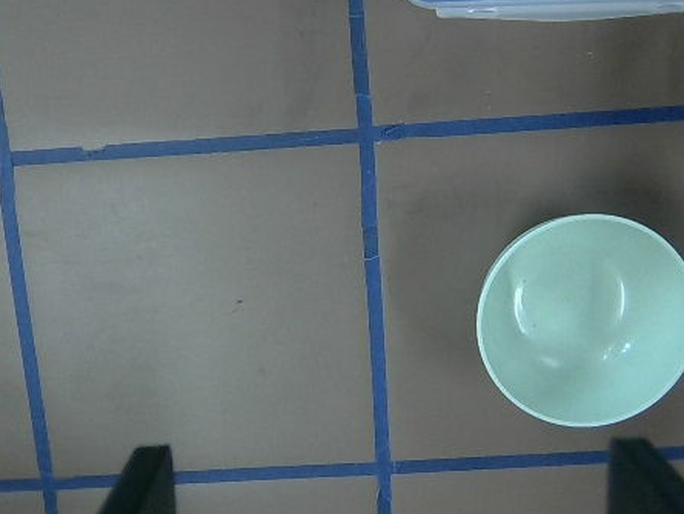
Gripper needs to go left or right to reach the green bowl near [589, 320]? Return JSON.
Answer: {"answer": "right"}
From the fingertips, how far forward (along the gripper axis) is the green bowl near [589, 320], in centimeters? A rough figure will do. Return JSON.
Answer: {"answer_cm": 32}
